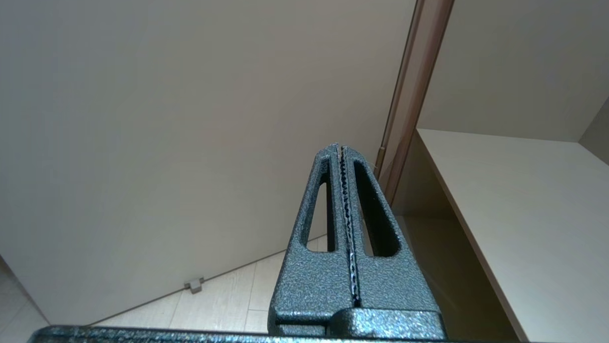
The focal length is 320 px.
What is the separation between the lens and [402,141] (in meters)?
0.91

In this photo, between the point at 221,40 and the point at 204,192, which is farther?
the point at 204,192

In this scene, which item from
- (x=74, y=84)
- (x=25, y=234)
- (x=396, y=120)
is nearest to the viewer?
(x=74, y=84)

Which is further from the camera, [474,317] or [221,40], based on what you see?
[474,317]

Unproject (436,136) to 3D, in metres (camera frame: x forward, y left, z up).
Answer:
(0.837, -0.348, 0.093)

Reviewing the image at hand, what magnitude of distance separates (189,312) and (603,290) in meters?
0.86

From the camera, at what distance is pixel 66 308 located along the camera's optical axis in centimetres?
73.9

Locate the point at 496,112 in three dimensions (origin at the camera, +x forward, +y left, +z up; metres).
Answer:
(0.821, -0.499, 0.153)

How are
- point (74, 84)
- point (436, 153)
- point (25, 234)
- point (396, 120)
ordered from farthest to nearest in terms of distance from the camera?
point (396, 120) > point (436, 153) > point (25, 234) > point (74, 84)

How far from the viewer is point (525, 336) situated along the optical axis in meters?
0.42

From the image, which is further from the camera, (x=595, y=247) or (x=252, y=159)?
(x=252, y=159)

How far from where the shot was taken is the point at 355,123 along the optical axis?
0.85 metres

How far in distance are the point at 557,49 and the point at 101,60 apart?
3.046 ft

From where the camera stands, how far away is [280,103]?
0.71m

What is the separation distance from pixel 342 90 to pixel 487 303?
2.220 feet

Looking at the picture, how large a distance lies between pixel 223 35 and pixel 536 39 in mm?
683

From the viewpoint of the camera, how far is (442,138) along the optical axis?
2.718ft

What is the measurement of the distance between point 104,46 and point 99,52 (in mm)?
11

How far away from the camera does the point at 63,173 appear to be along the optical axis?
0.58 meters

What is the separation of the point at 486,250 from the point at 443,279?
1.291ft

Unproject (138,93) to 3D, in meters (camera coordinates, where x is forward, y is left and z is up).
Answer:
(0.566, 0.293, 0.138)

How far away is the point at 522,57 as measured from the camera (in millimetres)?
733

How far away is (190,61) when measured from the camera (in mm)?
578
